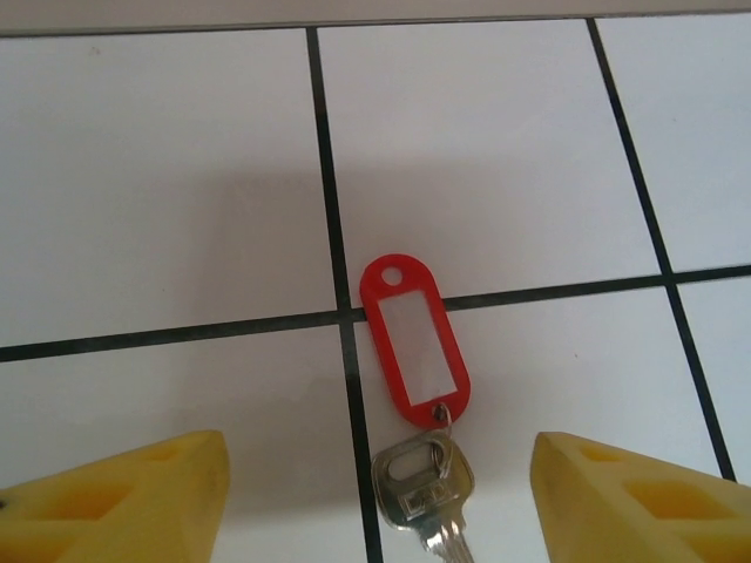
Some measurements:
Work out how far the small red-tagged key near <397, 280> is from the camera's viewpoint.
about 13.2 centimeters
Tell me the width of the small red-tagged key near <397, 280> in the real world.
about 2.2 centimeters
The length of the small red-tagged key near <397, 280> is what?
about 4.9 centimeters
